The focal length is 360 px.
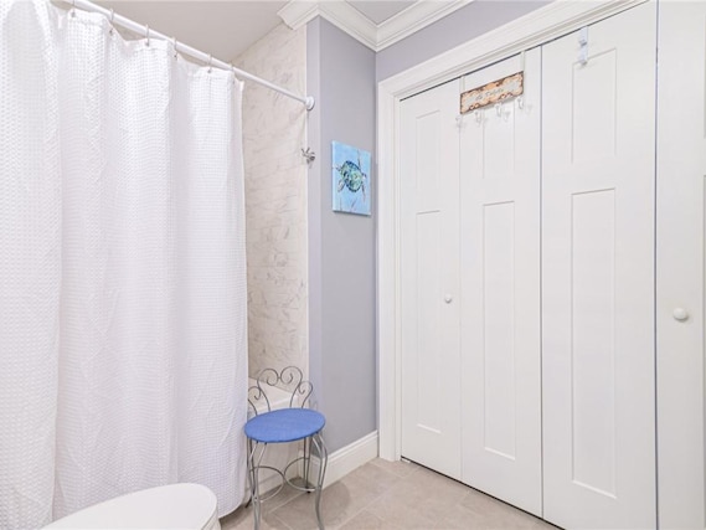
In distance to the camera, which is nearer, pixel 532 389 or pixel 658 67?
pixel 658 67

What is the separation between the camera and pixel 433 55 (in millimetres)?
1767

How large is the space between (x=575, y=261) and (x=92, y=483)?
1881 mm

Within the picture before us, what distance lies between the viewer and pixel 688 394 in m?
1.14

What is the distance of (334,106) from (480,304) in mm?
1226

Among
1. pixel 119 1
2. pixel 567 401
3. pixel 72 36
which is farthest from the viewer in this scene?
pixel 119 1

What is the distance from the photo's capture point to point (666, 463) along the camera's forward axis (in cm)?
119

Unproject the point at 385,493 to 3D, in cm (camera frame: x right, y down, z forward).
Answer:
(16, 109, 169)

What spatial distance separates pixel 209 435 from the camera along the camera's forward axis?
1.44 m

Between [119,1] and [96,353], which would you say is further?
[119,1]

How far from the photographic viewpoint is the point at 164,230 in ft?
4.27

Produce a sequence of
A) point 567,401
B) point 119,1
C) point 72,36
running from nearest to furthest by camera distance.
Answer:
point 72,36 < point 567,401 < point 119,1

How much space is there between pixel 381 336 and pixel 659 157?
1.44m

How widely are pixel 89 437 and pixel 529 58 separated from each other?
217cm

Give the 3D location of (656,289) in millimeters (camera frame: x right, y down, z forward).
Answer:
(1062, 87, 1202)

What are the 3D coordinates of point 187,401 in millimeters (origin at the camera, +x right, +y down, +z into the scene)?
(-639, 532, 1411)

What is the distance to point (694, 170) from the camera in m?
1.13

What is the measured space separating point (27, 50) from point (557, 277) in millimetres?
1924

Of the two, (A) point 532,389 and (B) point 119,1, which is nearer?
(A) point 532,389

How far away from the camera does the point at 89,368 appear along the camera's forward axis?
1.17 meters

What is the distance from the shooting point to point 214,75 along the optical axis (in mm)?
1485

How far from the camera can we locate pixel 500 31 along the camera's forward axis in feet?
5.00

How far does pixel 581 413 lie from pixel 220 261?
5.15 feet
